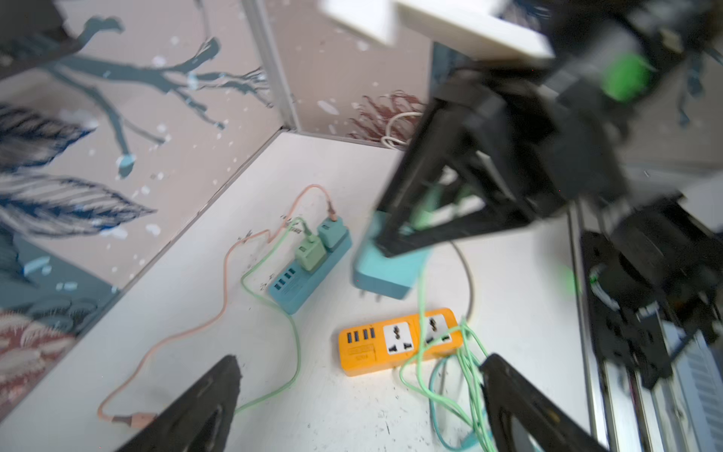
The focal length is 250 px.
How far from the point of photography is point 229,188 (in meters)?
0.612

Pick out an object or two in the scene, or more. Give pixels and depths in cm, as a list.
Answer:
- teal charger block (385, 269): 16.2 cm
- orange power strip (395, 340): 33.1 cm

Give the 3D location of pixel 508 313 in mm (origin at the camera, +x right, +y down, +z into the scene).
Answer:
(213, 124, 364)

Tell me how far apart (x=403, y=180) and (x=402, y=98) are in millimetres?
534

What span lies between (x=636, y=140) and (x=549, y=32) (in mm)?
604

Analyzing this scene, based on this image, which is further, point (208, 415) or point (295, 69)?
point (295, 69)

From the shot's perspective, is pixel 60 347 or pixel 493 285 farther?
pixel 60 347

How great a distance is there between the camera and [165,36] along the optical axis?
1.566 feet

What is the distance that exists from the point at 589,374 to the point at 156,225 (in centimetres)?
75.5

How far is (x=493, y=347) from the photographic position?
34.0 cm

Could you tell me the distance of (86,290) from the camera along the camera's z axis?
1.457 ft

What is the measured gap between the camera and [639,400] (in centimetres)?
29.0

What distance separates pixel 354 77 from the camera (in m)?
0.628

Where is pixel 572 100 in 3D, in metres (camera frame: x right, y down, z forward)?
(0.072, -0.038, 0.085)

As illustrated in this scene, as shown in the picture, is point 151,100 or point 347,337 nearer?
point 347,337

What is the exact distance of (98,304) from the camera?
1.514 ft

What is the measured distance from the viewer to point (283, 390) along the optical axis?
33.6 cm

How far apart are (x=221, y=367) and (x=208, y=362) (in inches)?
14.33
